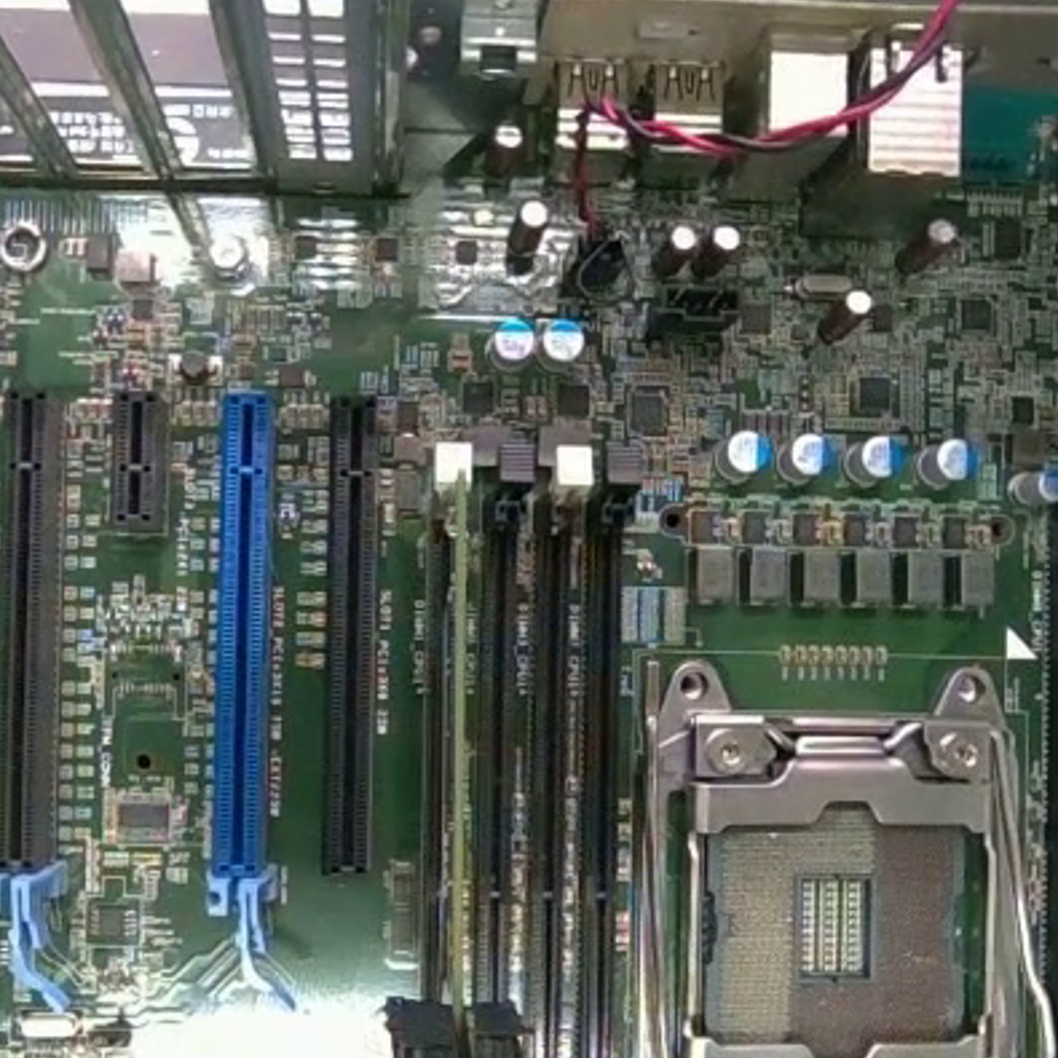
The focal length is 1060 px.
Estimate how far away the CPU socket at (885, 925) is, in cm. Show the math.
Real size ≈ 7.7 cm
Opposite edges: (648, 921), (1030, 929)
Size in the image = √((1030 - 648)² + (929 - 921)²) = 382 px
Depth = focal length · real size / size in the image = 1060 · 7.7 / 382 = 21.4 cm
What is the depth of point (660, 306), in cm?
20.2
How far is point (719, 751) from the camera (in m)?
0.204
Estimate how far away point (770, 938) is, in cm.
20.6
